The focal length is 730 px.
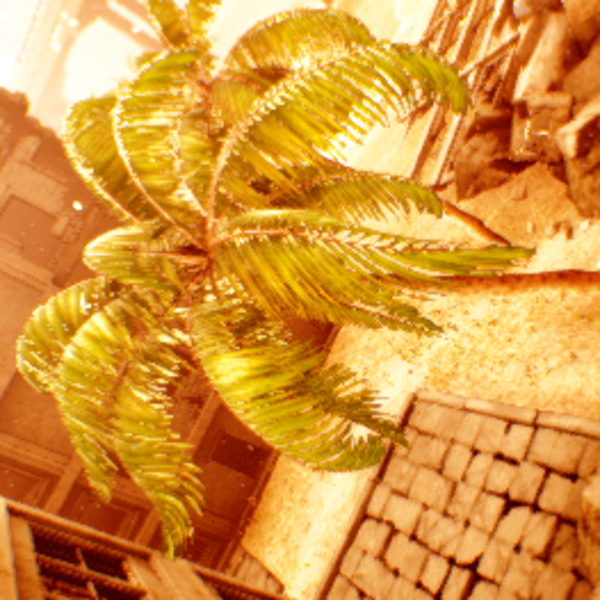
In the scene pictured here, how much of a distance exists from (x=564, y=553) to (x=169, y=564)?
6999 millimetres

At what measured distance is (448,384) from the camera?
1883 cm

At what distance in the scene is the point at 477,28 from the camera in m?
29.8

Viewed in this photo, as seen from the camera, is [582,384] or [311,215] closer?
[311,215]

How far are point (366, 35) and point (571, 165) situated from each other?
5907 millimetres

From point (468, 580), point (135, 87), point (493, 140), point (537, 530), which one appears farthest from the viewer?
point (493, 140)

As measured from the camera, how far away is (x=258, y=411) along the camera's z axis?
9567 millimetres

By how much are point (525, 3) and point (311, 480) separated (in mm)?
16360

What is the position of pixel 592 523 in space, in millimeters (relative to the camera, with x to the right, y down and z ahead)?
(4891, 3740, 11453)

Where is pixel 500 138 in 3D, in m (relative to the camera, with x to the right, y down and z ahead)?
(6.58, -5.17, 23.14)

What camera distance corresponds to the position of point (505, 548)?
46.2 feet

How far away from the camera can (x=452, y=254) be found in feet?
25.7

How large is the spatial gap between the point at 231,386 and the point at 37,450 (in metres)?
16.3

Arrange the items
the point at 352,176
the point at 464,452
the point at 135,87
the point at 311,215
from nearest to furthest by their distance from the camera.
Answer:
the point at 311,215 < the point at 135,87 < the point at 352,176 < the point at 464,452

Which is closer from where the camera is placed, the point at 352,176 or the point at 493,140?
the point at 352,176

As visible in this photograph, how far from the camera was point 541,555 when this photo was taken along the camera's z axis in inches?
518

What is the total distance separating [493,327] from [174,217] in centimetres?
1033

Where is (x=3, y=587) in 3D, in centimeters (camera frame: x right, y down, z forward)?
(-294, 294, 771)

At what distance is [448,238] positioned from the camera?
23.6 meters

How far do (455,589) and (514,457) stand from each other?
9.96 ft

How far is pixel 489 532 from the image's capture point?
14712 mm

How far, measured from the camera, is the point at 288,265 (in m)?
9.01

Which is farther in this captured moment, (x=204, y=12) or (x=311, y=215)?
(x=204, y=12)
